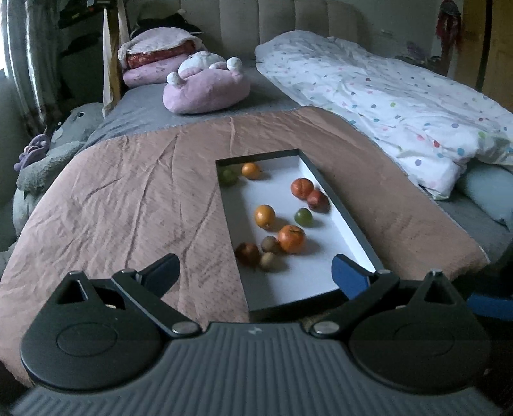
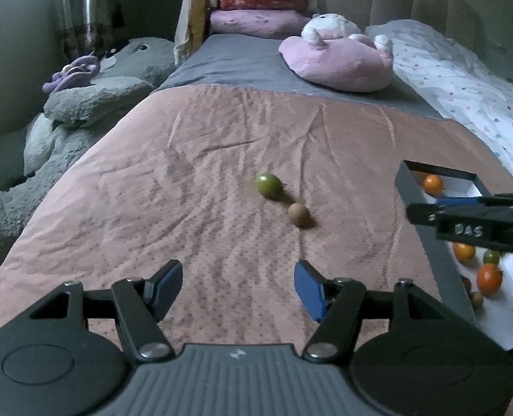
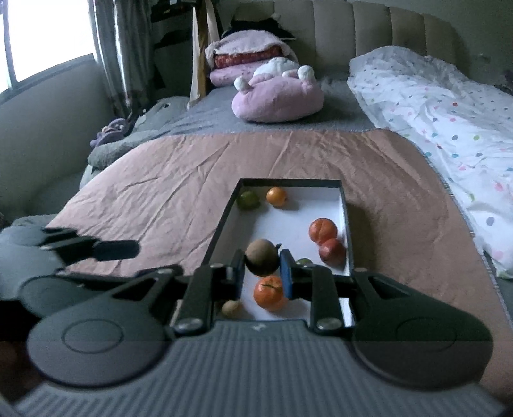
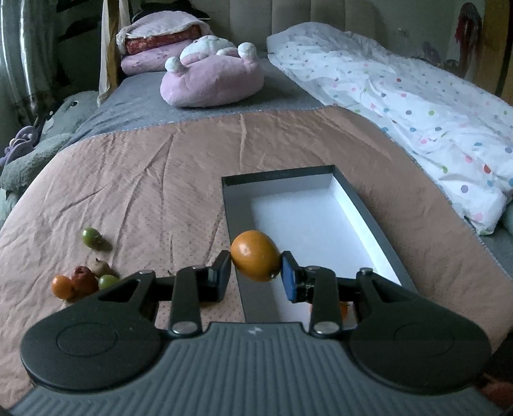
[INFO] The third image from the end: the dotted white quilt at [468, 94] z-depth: 0.717m
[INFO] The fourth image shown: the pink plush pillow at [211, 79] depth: 0.558m
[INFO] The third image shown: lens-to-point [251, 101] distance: 0.697m
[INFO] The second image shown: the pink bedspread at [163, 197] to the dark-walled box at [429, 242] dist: 0.337m
